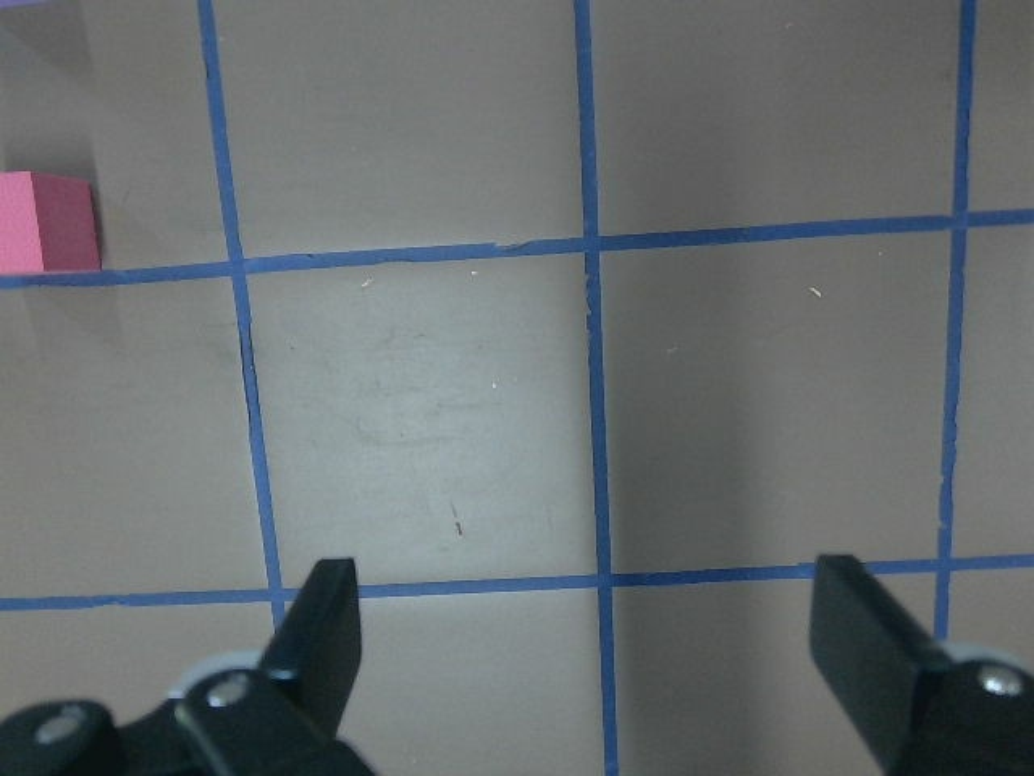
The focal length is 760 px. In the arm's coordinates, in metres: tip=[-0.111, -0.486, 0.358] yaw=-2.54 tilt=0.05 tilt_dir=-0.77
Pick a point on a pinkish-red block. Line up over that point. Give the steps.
Pinkish-red block: pixel (49, 233)
Where the gripper would land: (564, 357)
Error right in the image ≈ -0.315 m
Error up in the image ≈ 0.087 m
Image right, in the arm's axes = (cos(yaw), sin(yaw)) = (cos(-2.54), sin(-2.54)) = (-0.824, -0.566)
Image up, in the arm's axes = (-sin(yaw), cos(yaw)) = (0.566, -0.824)
Move = error right × image right + error up × image up = -0.315 × (-0.824, -0.566) + 0.087 × (0.566, -0.824) = (0.309, 0.107) m
Target = tip + move = (-0.111, -0.486) + (0.309, 0.107) = (0.198, -0.379) m
Distance to move = √(0.309² + 0.107²) = 0.327 m
Already lined up (within 0.02 m)? 0.327 ≥ 0.02, so no
